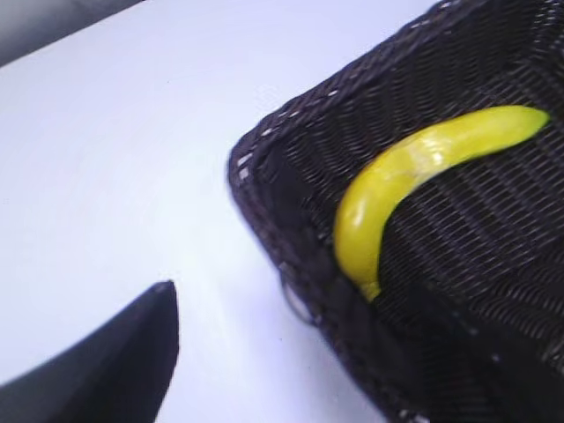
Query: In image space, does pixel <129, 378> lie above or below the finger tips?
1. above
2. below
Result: 2
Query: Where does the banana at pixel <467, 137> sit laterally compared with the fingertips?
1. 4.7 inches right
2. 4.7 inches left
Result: 1
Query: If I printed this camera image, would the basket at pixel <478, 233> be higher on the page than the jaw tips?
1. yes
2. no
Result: 1
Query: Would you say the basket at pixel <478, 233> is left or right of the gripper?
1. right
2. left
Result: 1
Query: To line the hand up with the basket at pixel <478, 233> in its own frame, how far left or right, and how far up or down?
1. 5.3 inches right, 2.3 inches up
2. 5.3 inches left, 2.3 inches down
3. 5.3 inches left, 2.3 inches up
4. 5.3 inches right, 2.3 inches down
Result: 4
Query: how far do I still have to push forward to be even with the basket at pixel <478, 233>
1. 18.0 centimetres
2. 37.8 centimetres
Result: 1
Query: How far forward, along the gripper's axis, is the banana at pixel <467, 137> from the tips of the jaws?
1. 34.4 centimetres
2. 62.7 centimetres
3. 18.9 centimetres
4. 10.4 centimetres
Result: 3
